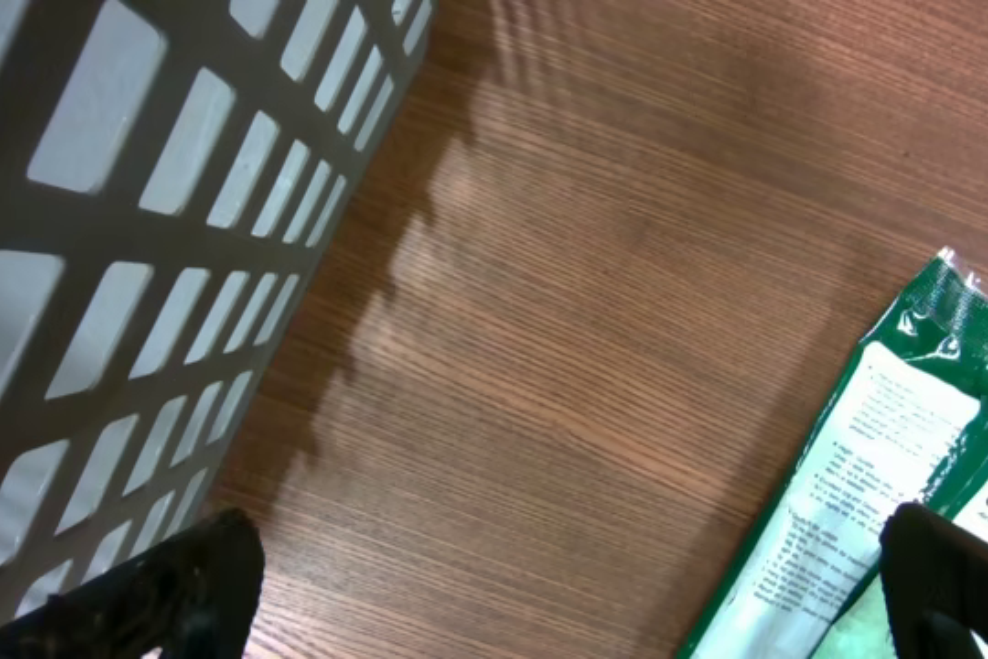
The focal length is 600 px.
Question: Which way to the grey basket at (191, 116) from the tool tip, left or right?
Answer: left

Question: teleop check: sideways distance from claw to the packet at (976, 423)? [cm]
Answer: 16.7 cm to the right

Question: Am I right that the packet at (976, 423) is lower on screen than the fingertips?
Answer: no

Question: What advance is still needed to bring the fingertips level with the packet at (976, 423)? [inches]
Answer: 5.2 in

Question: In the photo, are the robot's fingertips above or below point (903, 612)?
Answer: above

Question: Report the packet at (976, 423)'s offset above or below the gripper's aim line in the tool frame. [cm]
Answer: 6.9 cm down

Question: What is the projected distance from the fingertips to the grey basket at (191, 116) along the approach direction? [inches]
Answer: 1.5 in

